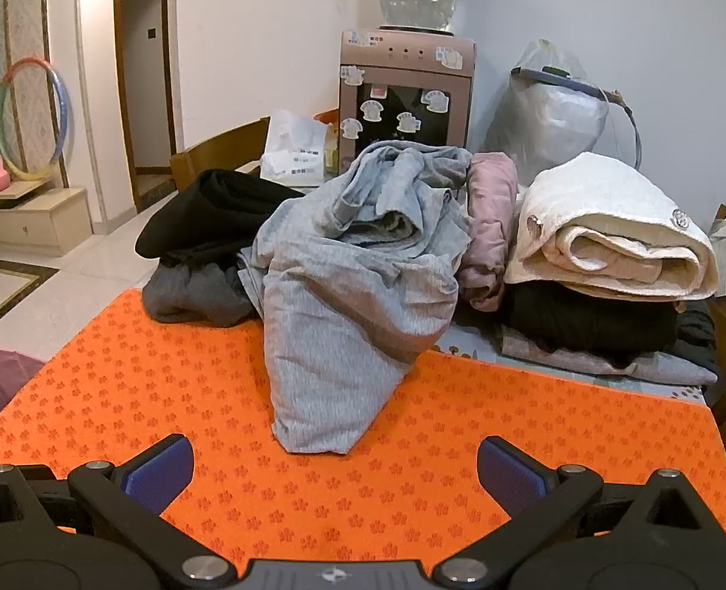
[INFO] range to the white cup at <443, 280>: no white cup visible
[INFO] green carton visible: no
[INFO] the orange mat at <465, 439> observed depth: 15 inches
